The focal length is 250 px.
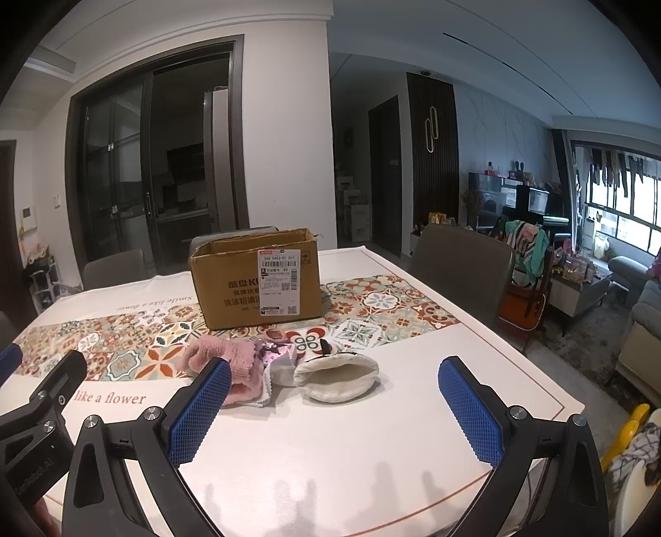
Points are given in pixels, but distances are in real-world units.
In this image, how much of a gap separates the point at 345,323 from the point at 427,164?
103.63 inches

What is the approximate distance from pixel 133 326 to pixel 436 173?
2.96m

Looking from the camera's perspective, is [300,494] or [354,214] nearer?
[300,494]

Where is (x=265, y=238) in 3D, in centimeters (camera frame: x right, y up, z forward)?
(-15.2, 10.2, 54.5)

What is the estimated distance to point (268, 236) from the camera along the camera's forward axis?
545 mm

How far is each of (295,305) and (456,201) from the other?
114.82 inches

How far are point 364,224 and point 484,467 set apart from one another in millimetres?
3800

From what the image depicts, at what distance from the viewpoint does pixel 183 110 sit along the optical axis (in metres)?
2.46

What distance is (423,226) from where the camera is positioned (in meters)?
2.62

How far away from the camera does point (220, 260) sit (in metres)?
0.40

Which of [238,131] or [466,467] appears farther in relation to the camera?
[238,131]

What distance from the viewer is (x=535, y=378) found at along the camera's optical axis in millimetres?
274

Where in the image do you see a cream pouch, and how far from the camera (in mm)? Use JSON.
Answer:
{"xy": [337, 378], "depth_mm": 298}

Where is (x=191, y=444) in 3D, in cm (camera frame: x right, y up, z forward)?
(-4.9, -5.4, 6.4)

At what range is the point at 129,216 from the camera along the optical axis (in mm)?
2476

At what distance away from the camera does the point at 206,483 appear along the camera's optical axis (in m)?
0.18

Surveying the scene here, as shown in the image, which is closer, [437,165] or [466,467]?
[466,467]

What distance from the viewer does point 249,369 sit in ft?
0.91
